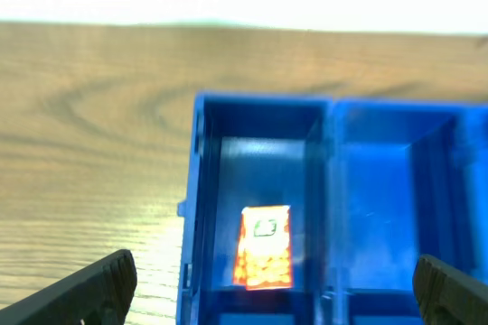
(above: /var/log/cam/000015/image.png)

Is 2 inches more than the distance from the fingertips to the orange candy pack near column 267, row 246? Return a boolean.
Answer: false
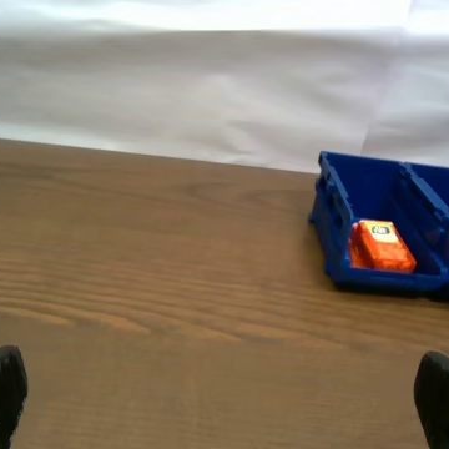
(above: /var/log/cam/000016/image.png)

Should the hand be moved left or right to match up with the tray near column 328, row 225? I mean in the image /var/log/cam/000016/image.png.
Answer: right
